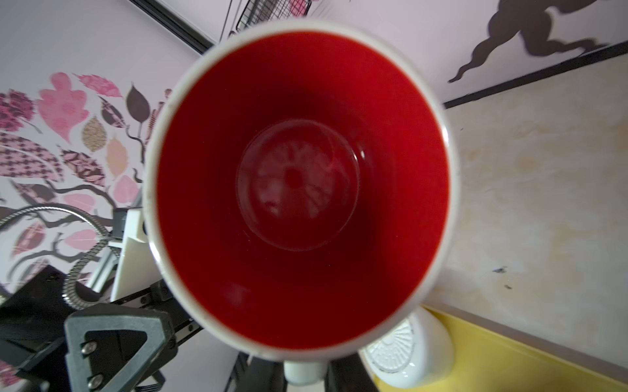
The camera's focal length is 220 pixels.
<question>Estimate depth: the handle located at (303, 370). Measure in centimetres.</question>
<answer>I'd estimate 6.1cm.</answer>
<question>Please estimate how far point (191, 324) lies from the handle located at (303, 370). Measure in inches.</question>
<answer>Approximately 9.5in.</answer>
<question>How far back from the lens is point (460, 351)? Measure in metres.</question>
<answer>Close to 0.279m.</answer>
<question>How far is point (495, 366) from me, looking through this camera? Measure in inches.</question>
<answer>Looks like 9.8in.</answer>
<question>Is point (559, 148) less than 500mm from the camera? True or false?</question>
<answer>True</answer>
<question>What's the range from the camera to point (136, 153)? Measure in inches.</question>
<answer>22.7in.</answer>
